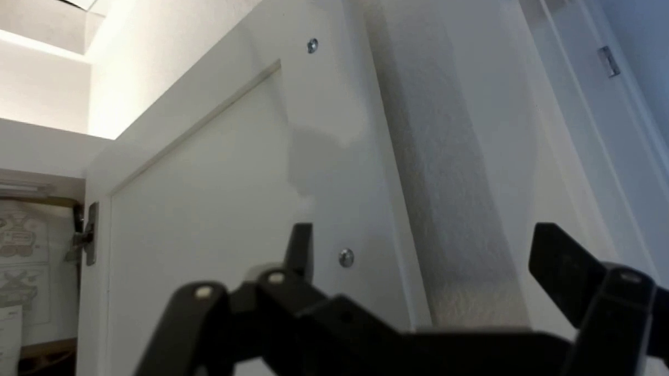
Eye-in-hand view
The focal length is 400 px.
The depth of the spot at (37, 175) is 44.1 centimetres.
The z-distance from the camera to the spot at (359, 187) is 19.8 centimetres.
Looking at the spot at (194, 49) and the spot at (117, 369), what sits nearer the lens is the spot at (117, 369).
